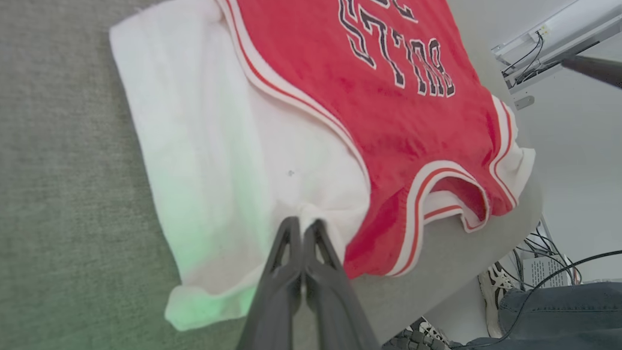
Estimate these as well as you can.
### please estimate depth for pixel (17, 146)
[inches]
Depth: 3.5 in.

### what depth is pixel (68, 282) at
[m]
0.091 m.

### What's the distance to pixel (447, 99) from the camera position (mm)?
That's 272 mm.

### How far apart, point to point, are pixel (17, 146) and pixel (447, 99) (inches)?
Somewhere around 11.4 in.

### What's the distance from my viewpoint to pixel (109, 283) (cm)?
9.8 cm from the camera.

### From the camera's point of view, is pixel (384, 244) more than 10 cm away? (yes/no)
yes

